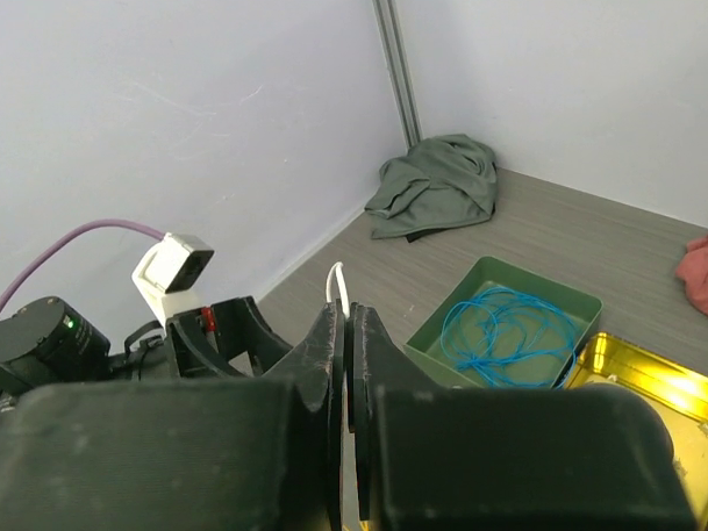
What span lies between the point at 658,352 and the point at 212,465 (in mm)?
669

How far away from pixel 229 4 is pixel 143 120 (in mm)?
212

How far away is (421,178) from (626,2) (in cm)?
40.7

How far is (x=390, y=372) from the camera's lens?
0.087m

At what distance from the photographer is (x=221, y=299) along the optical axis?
86.3 cm

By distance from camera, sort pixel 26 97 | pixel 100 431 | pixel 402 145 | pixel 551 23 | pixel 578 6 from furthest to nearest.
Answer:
pixel 402 145, pixel 551 23, pixel 578 6, pixel 26 97, pixel 100 431

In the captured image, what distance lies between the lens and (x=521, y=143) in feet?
2.706

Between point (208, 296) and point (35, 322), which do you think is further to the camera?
point (208, 296)

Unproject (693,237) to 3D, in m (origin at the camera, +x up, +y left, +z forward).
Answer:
(0.042, -0.506, 0.664)

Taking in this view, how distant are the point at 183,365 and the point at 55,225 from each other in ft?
1.483

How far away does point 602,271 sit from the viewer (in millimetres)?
670

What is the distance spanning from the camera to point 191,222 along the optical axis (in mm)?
760

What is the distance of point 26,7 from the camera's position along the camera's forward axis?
1.704 ft

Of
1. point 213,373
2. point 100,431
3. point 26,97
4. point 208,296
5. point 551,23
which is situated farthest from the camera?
point 208,296

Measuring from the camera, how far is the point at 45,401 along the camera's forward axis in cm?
3.4

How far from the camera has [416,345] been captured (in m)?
0.634

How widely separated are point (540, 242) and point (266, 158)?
0.489 meters

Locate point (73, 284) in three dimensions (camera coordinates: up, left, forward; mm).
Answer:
(-27, 416, 677)

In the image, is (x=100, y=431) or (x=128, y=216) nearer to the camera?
(x=100, y=431)

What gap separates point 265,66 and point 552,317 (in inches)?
23.19

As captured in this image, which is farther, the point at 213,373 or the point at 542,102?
the point at 542,102

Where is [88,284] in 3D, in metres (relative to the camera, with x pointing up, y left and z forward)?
(-0.028, 0.402, 0.692)

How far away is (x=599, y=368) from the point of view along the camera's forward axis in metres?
0.569
